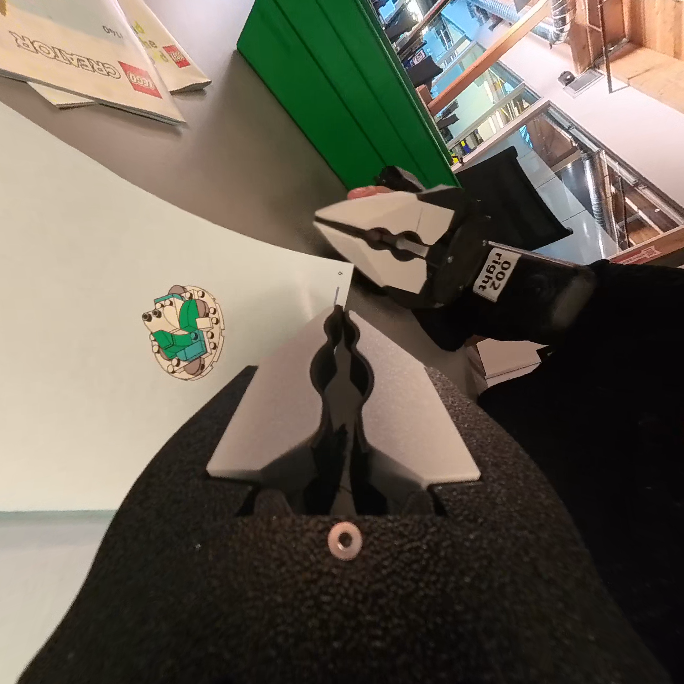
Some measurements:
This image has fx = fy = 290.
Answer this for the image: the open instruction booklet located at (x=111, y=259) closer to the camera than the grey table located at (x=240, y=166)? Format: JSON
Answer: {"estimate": true}
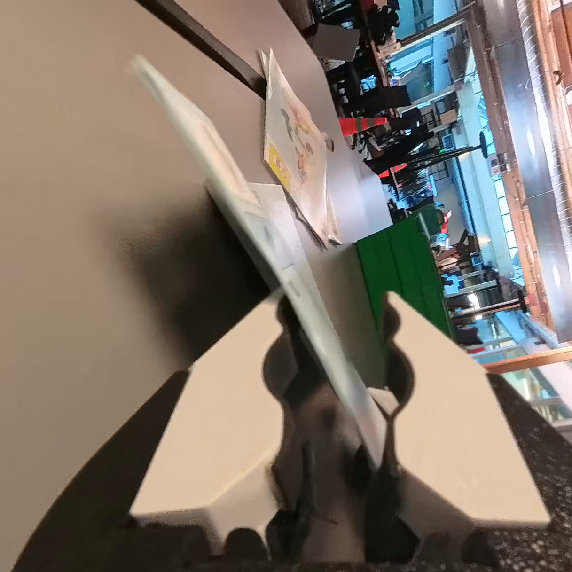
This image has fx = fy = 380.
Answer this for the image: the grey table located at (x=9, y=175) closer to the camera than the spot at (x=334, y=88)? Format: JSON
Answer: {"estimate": true}
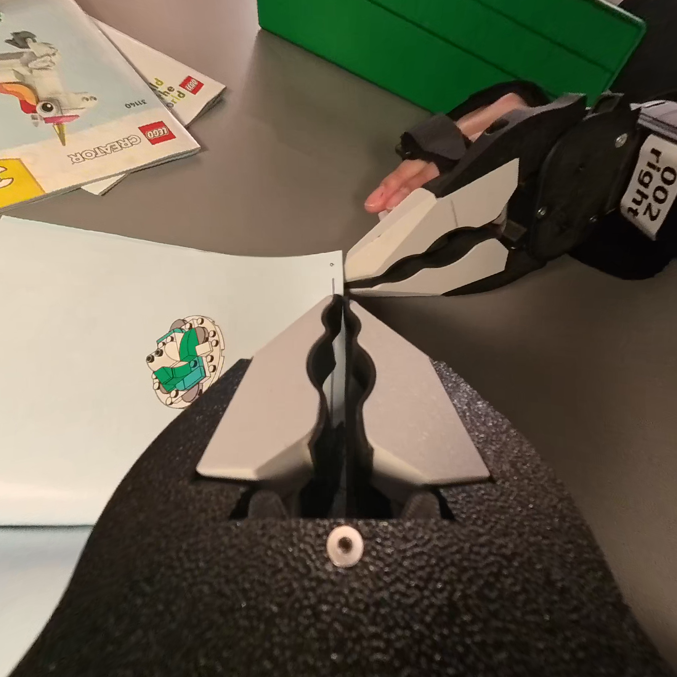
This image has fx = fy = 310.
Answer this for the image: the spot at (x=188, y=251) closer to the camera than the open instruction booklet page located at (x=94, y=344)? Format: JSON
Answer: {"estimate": false}
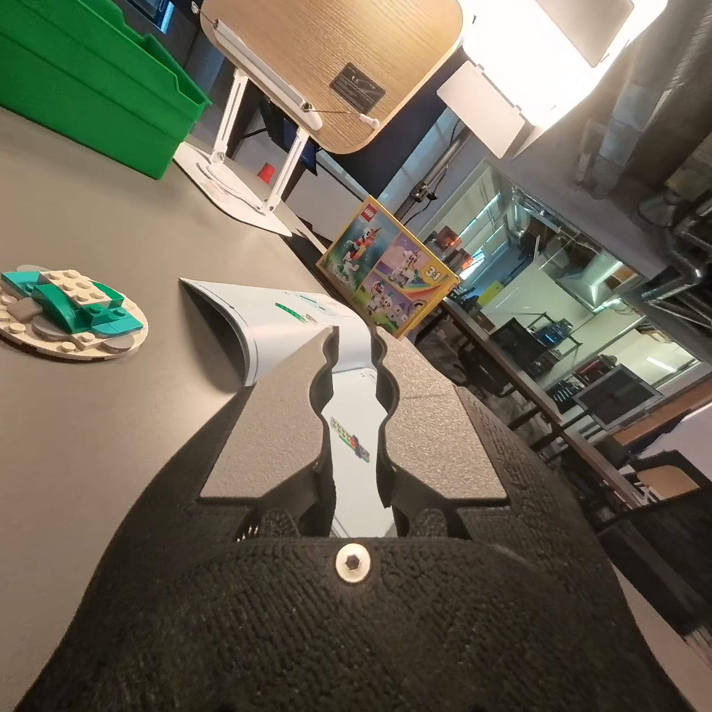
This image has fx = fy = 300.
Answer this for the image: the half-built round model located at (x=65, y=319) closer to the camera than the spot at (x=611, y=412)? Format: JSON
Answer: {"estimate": true}
